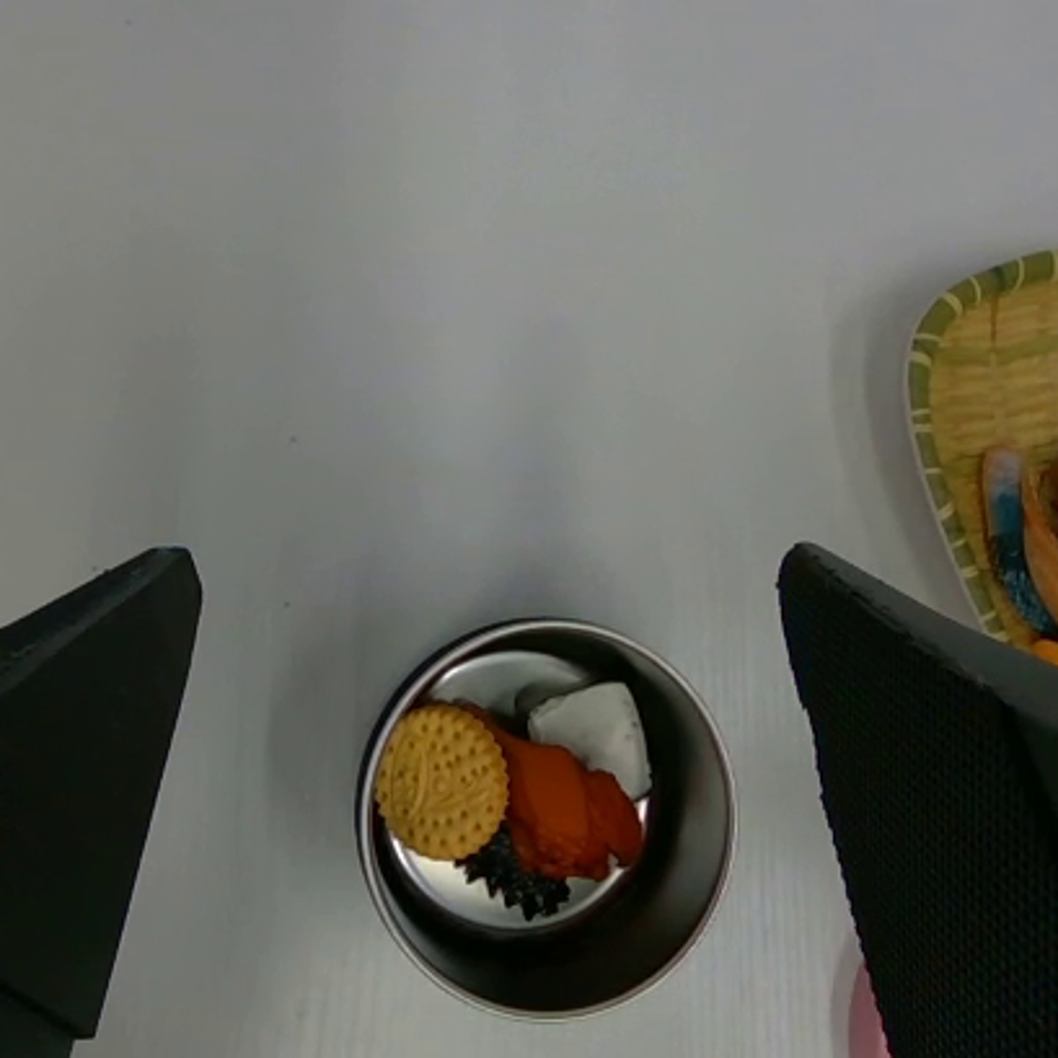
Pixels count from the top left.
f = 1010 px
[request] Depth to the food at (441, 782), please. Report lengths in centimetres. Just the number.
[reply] 32
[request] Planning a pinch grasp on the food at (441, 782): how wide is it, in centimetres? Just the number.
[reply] 4
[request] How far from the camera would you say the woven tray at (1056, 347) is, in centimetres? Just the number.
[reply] 42
